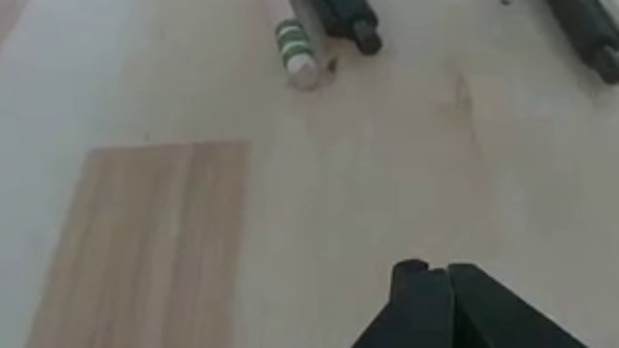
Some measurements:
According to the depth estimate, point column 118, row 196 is 16.1 centimetres from the camera.
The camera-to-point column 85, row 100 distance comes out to 18.4 centimetres.
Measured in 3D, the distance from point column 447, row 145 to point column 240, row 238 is 5.0 centimetres.
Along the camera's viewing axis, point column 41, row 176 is 16.7 centimetres out.
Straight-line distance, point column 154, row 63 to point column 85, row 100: 2.0 centimetres.
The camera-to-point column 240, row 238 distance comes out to 15.0 centimetres.
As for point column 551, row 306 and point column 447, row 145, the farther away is point column 447, row 145.
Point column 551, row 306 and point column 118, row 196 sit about 9.4 centimetres from each other.
